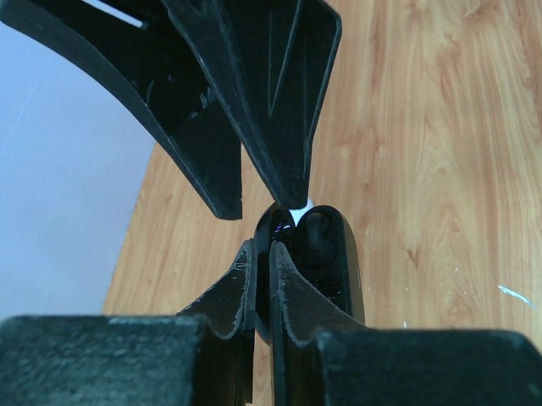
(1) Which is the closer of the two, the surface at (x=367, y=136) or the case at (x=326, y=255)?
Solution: the case at (x=326, y=255)
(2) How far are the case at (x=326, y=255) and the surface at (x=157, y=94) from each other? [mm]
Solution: 95 millimeters
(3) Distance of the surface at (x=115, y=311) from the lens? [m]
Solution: 0.598 meters
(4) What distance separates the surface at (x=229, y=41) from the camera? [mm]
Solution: 115 millimeters
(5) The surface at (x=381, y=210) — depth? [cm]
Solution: 44.9 centimeters
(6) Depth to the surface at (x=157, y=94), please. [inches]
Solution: 5.8 inches
